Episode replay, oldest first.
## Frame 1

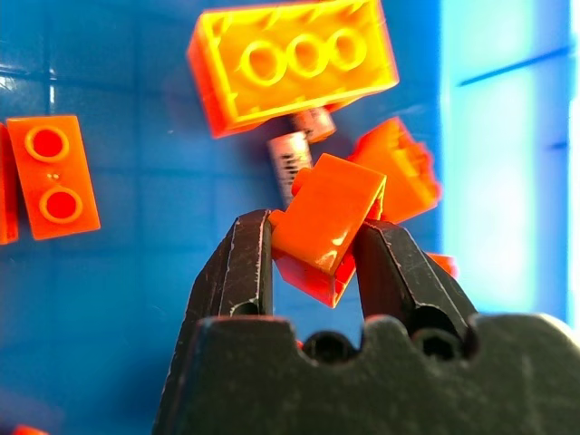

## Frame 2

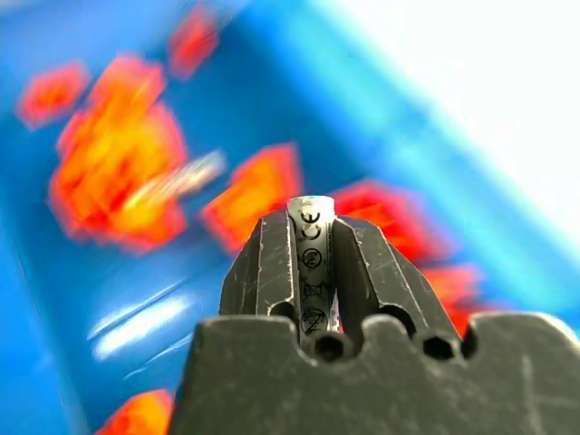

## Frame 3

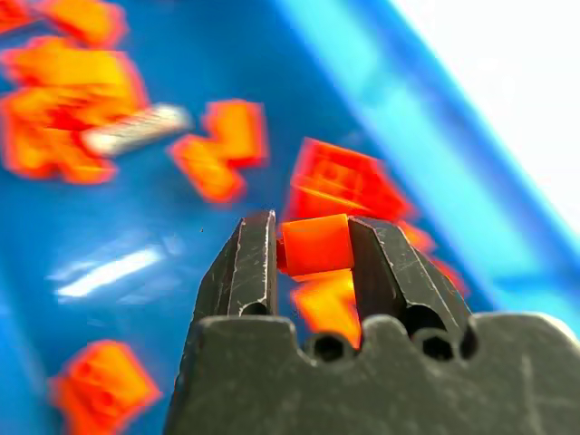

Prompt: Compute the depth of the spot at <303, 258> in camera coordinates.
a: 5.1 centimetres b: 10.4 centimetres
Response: b: 10.4 centimetres

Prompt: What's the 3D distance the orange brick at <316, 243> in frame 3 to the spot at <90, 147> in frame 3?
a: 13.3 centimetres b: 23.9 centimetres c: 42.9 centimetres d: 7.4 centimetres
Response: a: 13.3 centimetres

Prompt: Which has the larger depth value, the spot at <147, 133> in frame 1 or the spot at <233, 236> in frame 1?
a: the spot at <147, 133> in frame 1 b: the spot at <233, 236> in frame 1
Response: a: the spot at <147, 133> in frame 1

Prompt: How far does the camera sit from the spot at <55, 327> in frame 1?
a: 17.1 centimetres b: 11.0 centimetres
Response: b: 11.0 centimetres

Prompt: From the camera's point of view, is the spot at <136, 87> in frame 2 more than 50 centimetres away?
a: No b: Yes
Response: a: No

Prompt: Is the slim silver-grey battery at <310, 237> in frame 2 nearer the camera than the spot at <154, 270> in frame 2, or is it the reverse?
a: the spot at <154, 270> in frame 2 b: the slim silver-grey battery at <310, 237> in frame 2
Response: b: the slim silver-grey battery at <310, 237> in frame 2

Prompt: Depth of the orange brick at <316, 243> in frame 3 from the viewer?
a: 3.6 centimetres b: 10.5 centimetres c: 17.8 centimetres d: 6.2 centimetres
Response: b: 10.5 centimetres

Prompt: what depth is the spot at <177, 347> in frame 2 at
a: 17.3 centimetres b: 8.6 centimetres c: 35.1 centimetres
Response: a: 17.3 centimetres

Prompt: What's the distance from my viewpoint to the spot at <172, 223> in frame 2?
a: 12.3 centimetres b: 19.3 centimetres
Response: b: 19.3 centimetres

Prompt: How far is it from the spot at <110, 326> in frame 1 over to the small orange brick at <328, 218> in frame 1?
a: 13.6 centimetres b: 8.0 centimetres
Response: b: 8.0 centimetres

